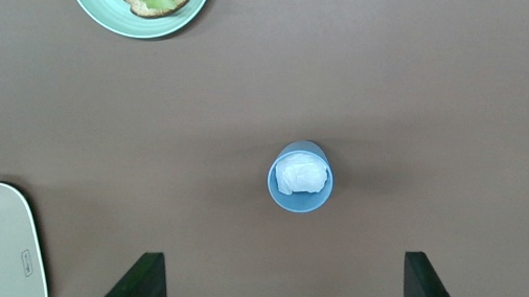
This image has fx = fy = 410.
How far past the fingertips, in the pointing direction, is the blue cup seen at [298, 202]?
I'd say 0.350 metres.
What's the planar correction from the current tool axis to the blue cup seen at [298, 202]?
Move the gripper 0.007 metres to the left and 0.090 metres down.
